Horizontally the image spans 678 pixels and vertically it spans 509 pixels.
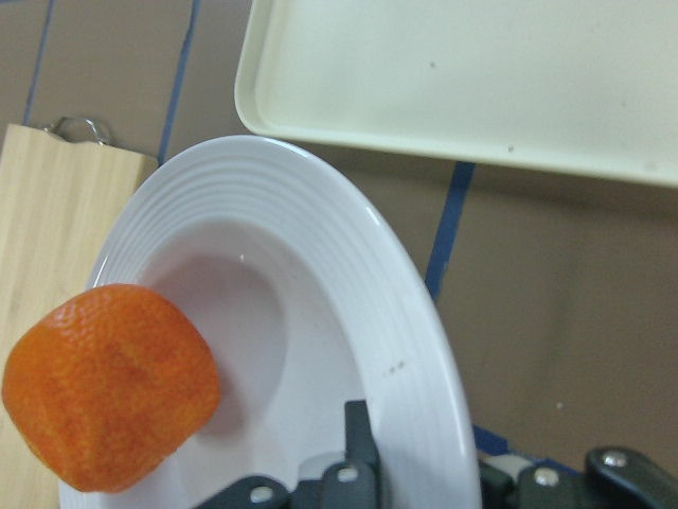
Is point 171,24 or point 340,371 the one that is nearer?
point 340,371

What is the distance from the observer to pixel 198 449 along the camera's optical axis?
0.723ft

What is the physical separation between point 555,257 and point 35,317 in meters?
0.44

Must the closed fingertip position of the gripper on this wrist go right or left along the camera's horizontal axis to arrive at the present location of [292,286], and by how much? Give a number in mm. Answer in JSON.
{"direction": "left", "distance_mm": 29}

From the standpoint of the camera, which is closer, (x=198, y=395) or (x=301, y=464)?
(x=301, y=464)

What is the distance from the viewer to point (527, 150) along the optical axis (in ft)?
0.74

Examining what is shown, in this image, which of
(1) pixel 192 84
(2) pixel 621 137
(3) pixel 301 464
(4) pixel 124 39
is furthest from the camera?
(4) pixel 124 39

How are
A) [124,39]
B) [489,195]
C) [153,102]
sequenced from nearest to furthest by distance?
[489,195] → [153,102] → [124,39]

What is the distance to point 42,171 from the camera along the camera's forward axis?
1.549 feet

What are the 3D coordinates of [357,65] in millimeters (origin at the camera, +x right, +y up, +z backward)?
(9, 109, -284)

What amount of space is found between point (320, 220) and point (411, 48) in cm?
15.8

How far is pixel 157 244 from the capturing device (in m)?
0.22

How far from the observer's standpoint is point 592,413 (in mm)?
204

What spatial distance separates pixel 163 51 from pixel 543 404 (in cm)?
37.0

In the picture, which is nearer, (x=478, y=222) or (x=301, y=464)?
(x=301, y=464)

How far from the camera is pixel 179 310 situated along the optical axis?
223mm

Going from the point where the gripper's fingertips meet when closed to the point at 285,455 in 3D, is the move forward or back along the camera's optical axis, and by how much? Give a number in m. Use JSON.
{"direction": "forward", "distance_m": 0.028}

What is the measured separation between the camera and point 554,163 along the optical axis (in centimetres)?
21.9

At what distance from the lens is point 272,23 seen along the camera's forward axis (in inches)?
12.80

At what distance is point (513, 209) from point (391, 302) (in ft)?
0.41

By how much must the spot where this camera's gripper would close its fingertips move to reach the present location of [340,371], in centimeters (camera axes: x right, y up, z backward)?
(-1.2, 1.8, -0.6)

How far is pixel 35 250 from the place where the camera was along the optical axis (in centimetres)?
46.3

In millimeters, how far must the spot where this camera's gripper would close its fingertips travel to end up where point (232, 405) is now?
79

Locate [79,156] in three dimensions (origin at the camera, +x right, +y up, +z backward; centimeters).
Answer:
(-23.2, 8.7, -43.8)

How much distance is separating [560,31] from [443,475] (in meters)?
0.20

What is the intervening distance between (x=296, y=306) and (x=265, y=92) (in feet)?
0.62

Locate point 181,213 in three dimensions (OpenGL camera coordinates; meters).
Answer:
(-0.067, 0.017, -0.206)
